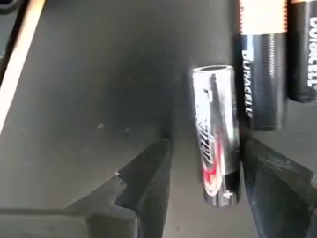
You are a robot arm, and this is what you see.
How far are the fingers' ends from the silvery battery near (213,150) in metres? -> approximately 0.009 meters
